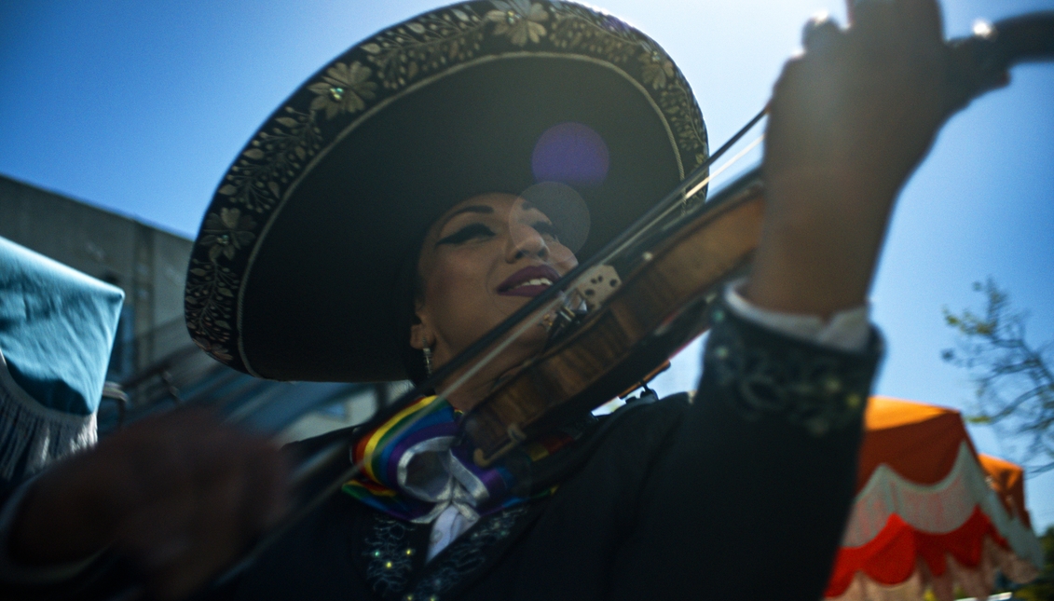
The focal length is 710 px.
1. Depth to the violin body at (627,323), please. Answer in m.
0.515
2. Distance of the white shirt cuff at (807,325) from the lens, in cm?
37.9
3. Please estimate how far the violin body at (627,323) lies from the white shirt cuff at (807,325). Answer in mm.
157
